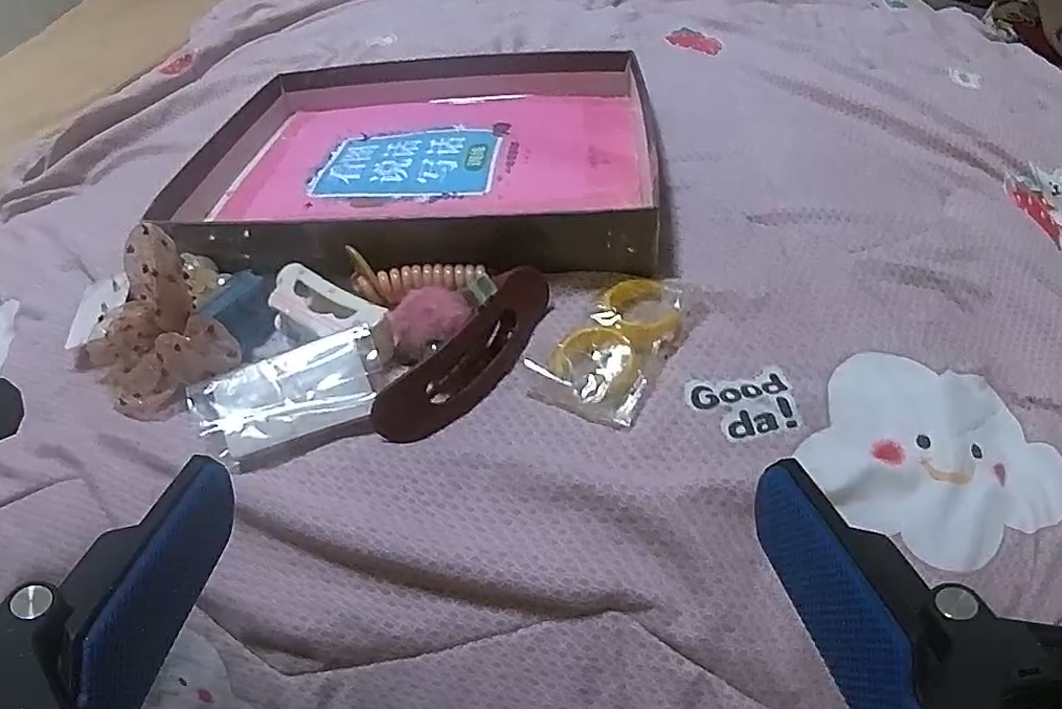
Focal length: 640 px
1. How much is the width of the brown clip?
3.1 cm
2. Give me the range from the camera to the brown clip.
28.1 cm
